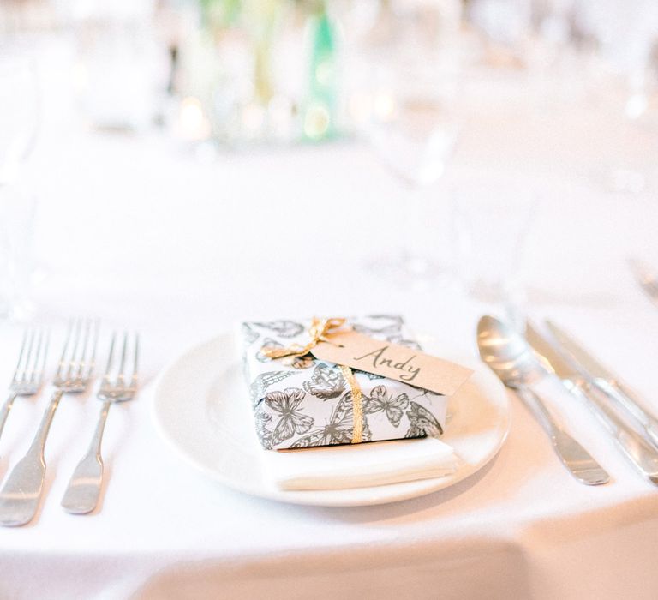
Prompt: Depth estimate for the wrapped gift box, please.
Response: 66.1 centimeters.

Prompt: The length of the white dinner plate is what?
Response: 20.0 centimeters.

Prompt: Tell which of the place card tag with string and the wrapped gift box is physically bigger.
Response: The wrapped gift box.

